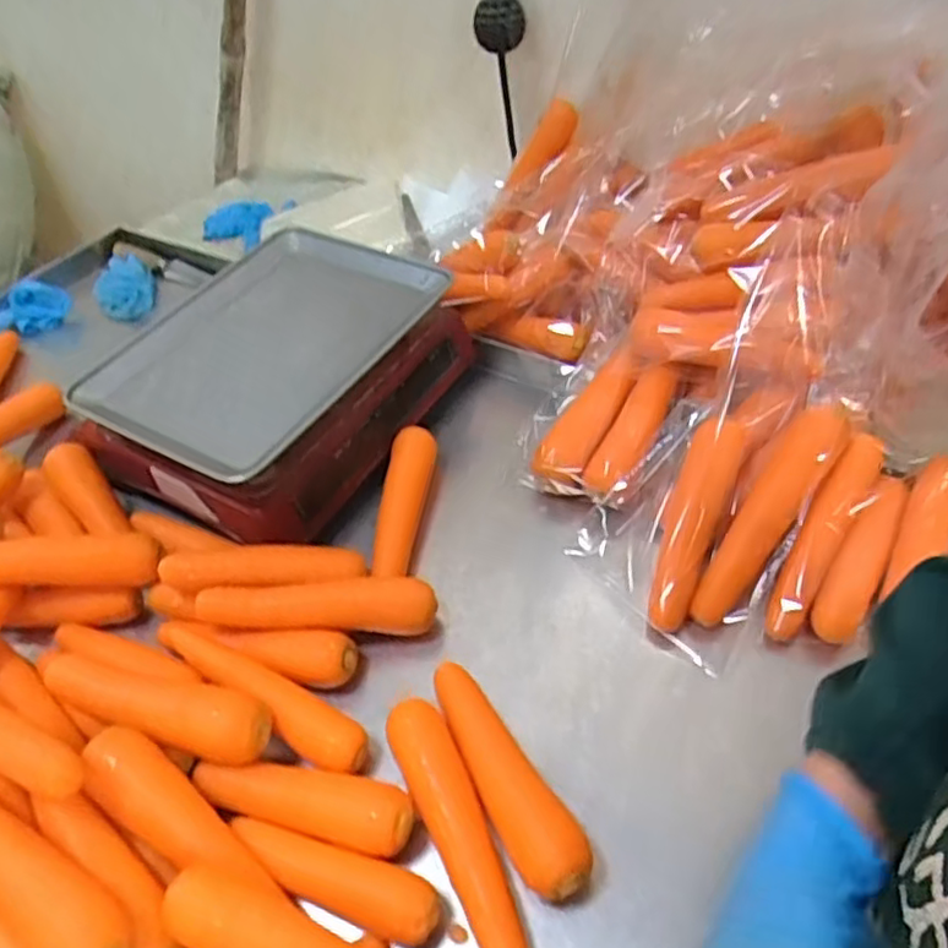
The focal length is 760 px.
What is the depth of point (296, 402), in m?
0.713
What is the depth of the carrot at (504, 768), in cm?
51.3
